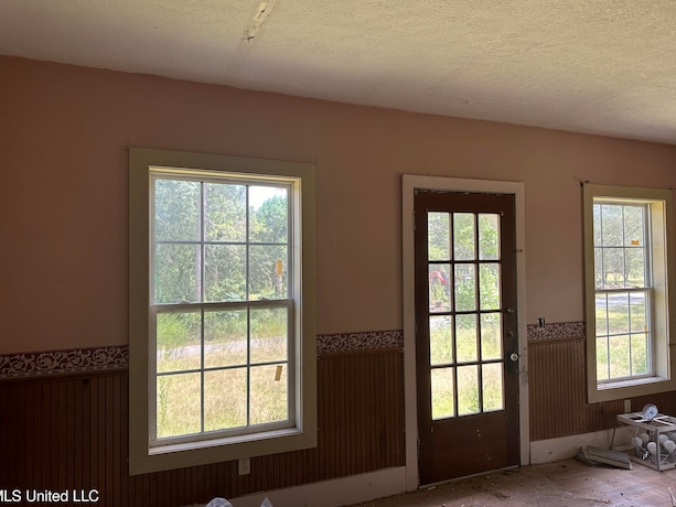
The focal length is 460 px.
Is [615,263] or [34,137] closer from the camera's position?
[34,137]

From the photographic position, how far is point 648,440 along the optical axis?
3.66m

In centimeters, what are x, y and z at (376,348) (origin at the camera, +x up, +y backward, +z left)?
(-64, -307, -26)

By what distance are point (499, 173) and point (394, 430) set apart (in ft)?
6.72

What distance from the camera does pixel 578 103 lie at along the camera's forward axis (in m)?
3.09

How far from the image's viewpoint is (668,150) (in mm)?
4233

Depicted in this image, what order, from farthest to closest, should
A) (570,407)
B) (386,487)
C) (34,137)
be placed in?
1. (570,407)
2. (386,487)
3. (34,137)

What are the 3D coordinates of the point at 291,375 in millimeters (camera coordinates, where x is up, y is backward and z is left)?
(-773, -2894, 293)

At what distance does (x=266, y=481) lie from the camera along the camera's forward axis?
275 cm

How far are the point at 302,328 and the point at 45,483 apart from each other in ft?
5.05

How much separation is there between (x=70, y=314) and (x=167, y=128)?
1136 millimetres

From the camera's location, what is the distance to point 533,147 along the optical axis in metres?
3.64

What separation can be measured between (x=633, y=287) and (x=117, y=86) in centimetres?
437

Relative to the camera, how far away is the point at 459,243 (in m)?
3.36

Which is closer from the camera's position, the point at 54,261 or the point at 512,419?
the point at 54,261

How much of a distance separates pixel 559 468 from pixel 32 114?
4167 mm

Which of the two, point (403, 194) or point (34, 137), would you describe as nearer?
point (34, 137)

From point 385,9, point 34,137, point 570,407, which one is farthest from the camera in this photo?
point 570,407

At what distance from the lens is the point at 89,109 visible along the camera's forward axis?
2470 millimetres

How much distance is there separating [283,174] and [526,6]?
5.13 ft

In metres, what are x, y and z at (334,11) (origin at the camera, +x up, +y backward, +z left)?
(1.01, -1.91, 0.01)

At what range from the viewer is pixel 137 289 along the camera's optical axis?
2.49 m

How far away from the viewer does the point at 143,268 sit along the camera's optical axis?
2510 millimetres
